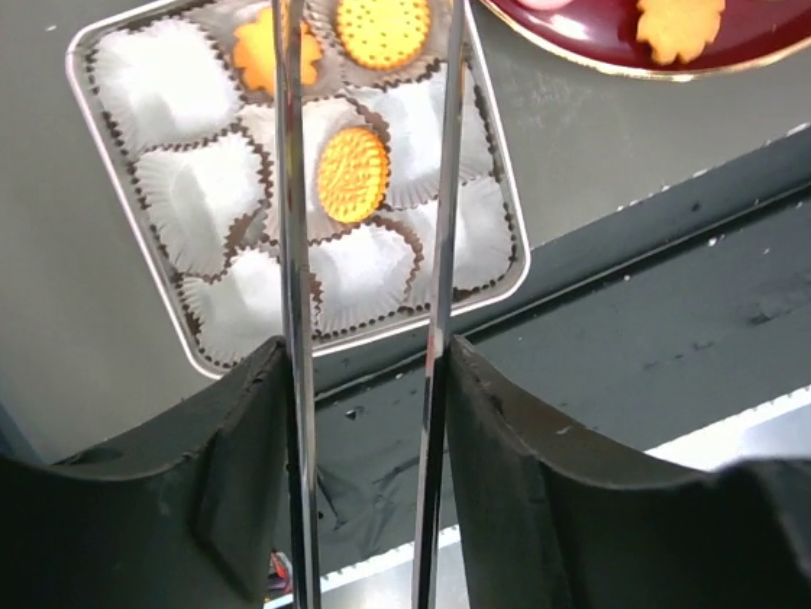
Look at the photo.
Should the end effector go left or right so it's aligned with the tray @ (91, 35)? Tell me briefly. Left, I think.
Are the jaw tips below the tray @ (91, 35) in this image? Yep.
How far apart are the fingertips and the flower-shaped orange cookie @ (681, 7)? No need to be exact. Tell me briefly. It's 26 cm.
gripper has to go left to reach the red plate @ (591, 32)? nope
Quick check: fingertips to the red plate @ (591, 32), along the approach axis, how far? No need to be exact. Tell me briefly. Estimated 21 cm.
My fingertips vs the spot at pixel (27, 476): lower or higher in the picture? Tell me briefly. The fingertips are higher in the picture.
